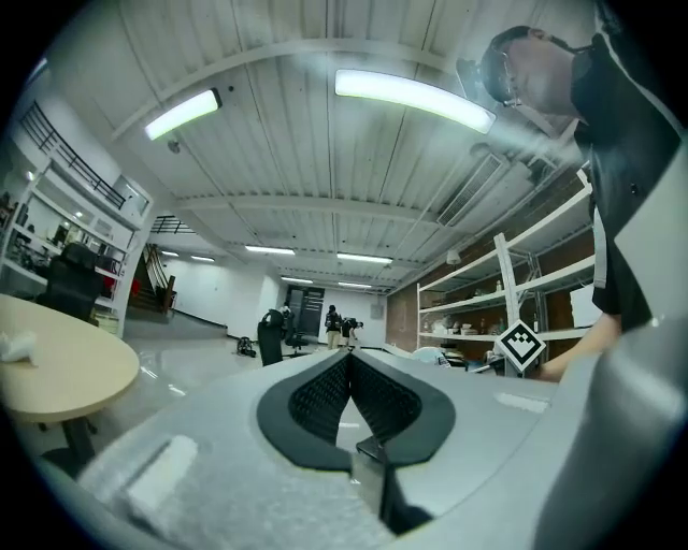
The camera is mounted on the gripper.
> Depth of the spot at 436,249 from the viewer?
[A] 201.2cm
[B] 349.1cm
B
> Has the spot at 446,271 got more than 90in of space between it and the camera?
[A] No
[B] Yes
B
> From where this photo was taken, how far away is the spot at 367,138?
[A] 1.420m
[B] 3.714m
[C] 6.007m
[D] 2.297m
A
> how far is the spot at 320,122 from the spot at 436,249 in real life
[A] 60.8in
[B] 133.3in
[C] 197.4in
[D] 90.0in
B
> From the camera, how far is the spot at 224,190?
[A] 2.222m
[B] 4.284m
A
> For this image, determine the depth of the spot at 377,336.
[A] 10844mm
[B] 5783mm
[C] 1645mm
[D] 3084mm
B
